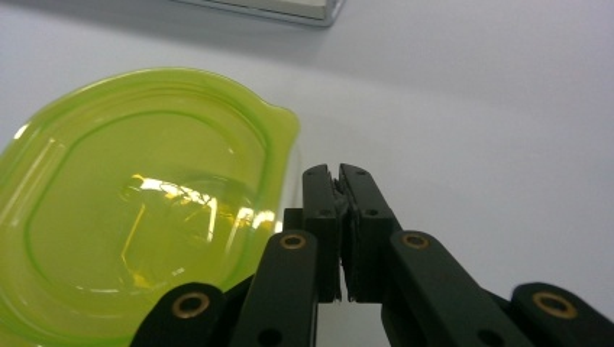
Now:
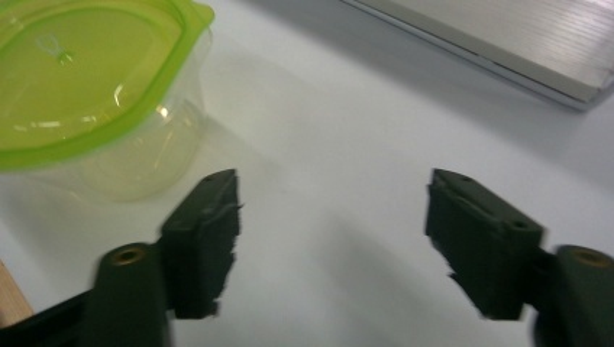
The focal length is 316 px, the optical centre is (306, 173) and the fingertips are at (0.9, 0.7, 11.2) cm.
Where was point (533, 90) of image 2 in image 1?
[292, 21]
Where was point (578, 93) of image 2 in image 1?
[315, 14]
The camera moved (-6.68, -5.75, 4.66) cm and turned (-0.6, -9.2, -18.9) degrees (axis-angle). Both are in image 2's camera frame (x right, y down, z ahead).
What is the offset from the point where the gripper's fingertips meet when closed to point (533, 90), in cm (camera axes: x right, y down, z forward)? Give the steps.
Match in image 1: (292, 21)
Lens distortion: small
Without the rotation = (292, 21) rotated by (0.6, 9.2, 18.9) degrees = (394, 26)
Disparity in x = 394 - 533 = -139 px
Pixels from centre = 394 - 306 = 88 px
Depth = (focal length × move right - pixels from centre × move ahead) / disparity = (316 × (-6.68) - 88 × 4.66) / (-139) = (-2110.88 - 410.08) / (-139) = -2520.96 / (-139) = 18.1 cm
Right of the camera ≈ 13.2 cm
Down from the camera ≈ -4.8 cm
From the fingertips = (right, down, depth) - fingertips = (13.2, -4.8, 18.1) - (0.9, 0.7, 11.2) = (12.3, -5.5, 6.9) cm
Is that point where the fingertips would close? no
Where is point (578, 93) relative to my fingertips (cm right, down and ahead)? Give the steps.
Match in image 1: (315, 14)
Lens distortion: small
Without the rotation = (315, 14) rotated by (0.6, 9.2, 18.9) degrees = (420, 25)
Disparity in x = 420 - 578 = -158 px
Pixels from centre = 420 - 306 = 114 px
Depth = (focal length × move right - pixels from centre × move ahead) / disparity = (316 × (-6.68) - 114 × 4.66) / (-158) = (-2110.88 - 531.24) / (-158) = -2642.12 / (-158) = 16.7 cm
Right of the camera = (x - centre x) × depth / focal length = (578 - 306) × 16.7 / 316 = 14.4 cm
Down from the camera = (y - centre y) × depth / focal length = (93 - 173) × 16.7 / 316 = -4.2 cm
From the fingertips = (right, down, depth) - fingertips = (14.4, -4.2, 16.7) - (0.9, 0.7, 11.2) = (13.5, -4.9, 5.5) cm
Is that point where the fingertips would close? no
